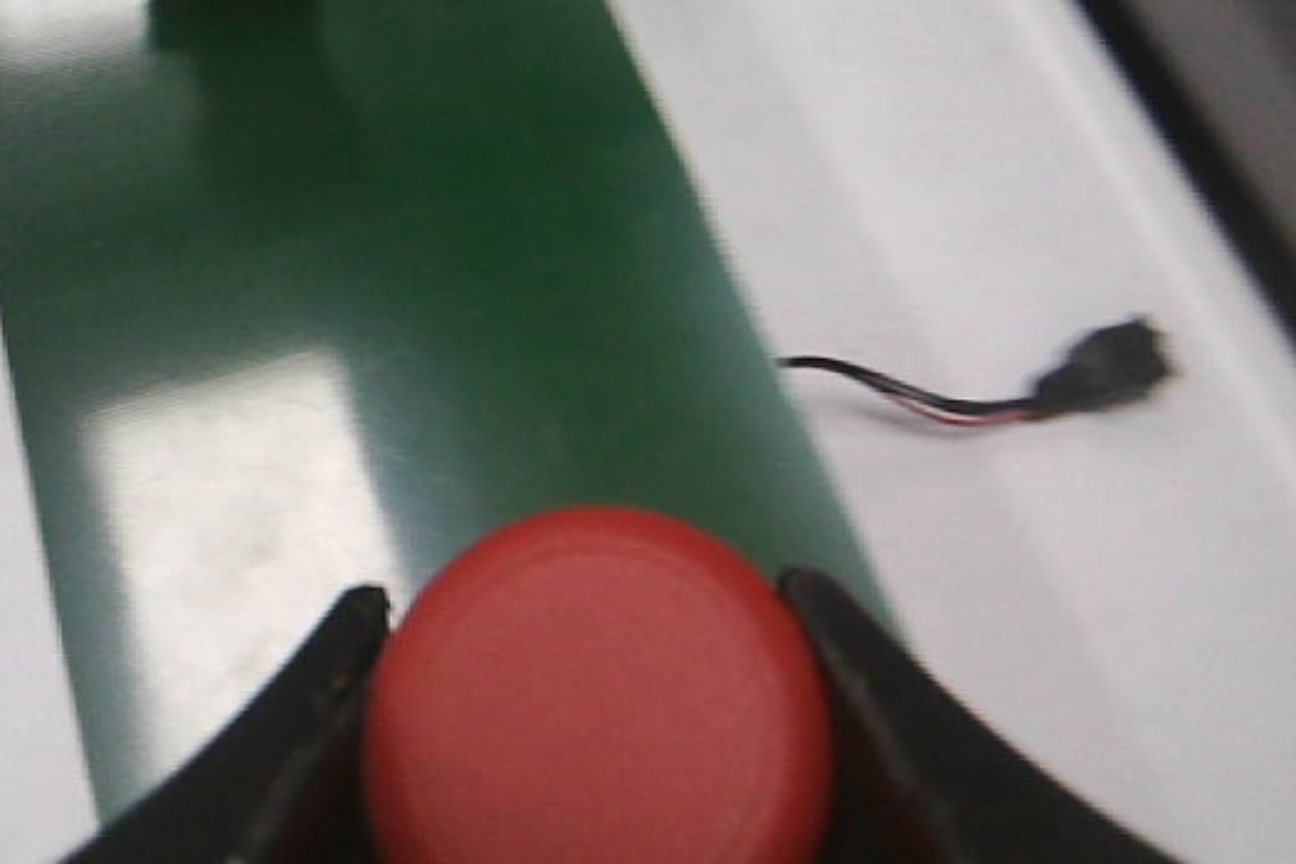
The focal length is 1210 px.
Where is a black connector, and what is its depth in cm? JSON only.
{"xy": [1114, 369], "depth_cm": 32.9}
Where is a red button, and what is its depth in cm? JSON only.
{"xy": [598, 734], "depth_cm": 8.8}
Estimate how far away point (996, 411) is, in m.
0.324
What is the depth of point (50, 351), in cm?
23.3
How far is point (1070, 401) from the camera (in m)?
0.331
